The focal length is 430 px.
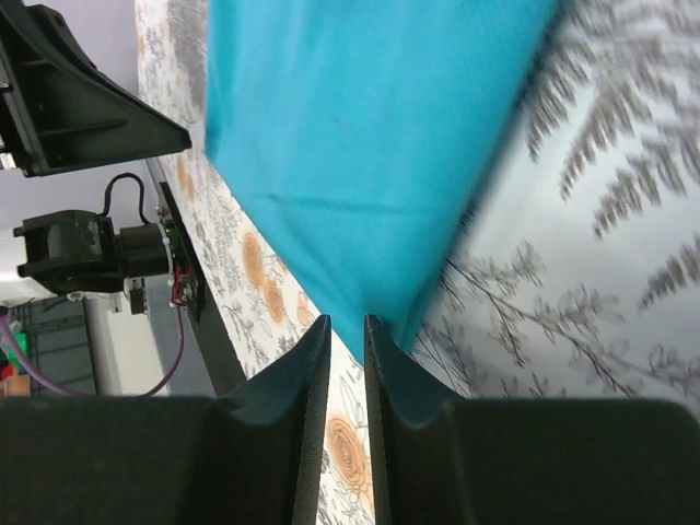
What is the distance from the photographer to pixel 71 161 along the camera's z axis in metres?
0.265

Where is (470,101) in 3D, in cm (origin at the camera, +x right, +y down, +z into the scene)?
(3.2, -4.4, 11.4)

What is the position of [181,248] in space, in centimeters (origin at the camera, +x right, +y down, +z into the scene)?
(-19.8, -2.2, 50.1)

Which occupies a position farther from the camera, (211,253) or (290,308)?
(211,253)

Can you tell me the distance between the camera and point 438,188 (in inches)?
5.09

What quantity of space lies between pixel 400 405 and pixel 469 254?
0.074 m

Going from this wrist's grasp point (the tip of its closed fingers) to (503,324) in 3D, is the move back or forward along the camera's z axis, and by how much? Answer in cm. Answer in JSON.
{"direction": "back", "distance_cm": 2.4}

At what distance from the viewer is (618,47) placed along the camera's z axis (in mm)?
89

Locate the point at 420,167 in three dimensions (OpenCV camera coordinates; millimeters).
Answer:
(22, -31, 133)

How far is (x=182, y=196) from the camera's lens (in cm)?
47.4

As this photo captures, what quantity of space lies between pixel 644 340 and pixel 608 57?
62mm

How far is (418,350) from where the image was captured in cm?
16.1

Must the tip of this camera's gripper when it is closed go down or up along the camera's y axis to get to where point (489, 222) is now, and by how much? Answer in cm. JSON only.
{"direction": "up", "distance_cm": 3.2}

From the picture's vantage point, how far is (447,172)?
125 mm

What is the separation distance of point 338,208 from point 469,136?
0.232ft

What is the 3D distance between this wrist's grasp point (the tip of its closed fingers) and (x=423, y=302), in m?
0.028

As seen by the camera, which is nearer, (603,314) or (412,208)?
(603,314)

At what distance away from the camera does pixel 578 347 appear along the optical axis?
0.107m

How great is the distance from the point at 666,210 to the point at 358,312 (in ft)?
0.361

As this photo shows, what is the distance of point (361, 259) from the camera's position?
16.6 centimetres

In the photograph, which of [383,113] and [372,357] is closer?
[372,357]

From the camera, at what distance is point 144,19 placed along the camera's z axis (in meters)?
0.507

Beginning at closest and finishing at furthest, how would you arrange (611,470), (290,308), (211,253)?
(611,470) → (290,308) → (211,253)

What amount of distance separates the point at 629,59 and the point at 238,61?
0.217m

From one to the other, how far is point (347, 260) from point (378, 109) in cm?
6.0

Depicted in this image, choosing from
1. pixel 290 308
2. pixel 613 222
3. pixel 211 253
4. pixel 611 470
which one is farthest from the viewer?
pixel 211 253

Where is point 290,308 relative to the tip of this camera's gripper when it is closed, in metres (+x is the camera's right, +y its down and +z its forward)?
(-0.035, 0.006, 0.111)
